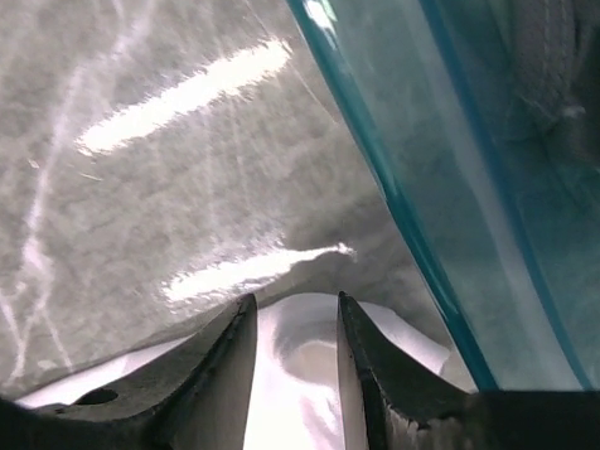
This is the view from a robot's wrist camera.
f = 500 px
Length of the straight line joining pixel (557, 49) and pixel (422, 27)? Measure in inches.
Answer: My estimate is 1.5 in.
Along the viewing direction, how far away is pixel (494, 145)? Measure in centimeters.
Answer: 13.8 cm or so.
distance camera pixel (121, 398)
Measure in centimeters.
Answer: Estimated at 7.4 cm.
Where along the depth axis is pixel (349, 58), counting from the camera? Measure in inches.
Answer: 5.4 in, roughly.
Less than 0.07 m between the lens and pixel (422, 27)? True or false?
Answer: false
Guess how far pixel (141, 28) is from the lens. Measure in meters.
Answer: The camera is 0.148 m from pixel (141, 28).
